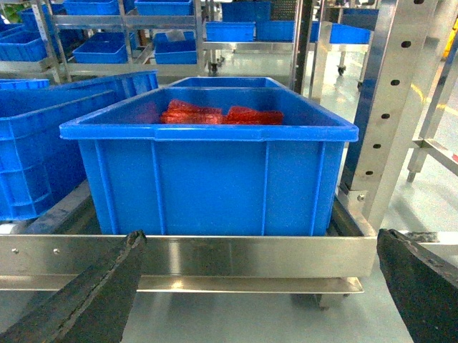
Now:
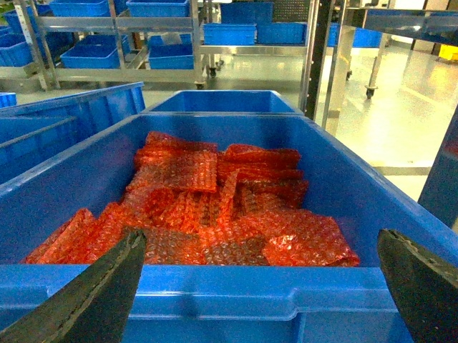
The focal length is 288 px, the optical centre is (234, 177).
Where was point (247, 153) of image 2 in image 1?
[244, 113]
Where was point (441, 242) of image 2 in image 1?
[339, 122]
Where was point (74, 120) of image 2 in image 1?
[113, 92]
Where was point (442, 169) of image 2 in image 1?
[362, 105]
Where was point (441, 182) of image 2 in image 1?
[362, 113]
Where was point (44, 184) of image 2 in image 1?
[119, 113]
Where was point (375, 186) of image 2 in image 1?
[319, 112]
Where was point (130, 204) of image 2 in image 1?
hidden
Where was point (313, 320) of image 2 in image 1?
[272, 150]
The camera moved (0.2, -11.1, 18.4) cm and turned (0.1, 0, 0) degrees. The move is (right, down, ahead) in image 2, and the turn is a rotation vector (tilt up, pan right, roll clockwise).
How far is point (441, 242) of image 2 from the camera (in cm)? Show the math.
Same point in image 1: (339, 122)
Lens distortion: small
Corrected for the turn = (339, 122) rotated by (-0.1, 0, 0) degrees = (339, 123)
Disparity in y = 123 - 242 = -119 px
Pixels from centre = 123 - 177 = -54 px
Depth = (focal length × move down - pixels from centre × move ahead) / disparity = (288 × (-11.1) - (-54) × 18.4) / (-119) = (-3196.8 - (-993.6)) / (-119) = -2203.2 / (-119) = 18.5 cm
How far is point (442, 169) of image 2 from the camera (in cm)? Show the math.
Same point in image 1: (362, 105)
Lens distortion: small
Corrected for the turn = (362, 105) rotated by (-0.1, 0, 0) degrees = (362, 106)
Disparity in x = 362 - 442 = -80 px
Pixels from centre = 362 - 234 = 128 px
Depth = (focal length × move right - pixels from centre × move ahead) / disparity = (288 × 0.2 - 128 × 18.4) / (-80) = (57.6 - 2355.2) / (-80) = -2297.6 / (-80) = 28.7 cm
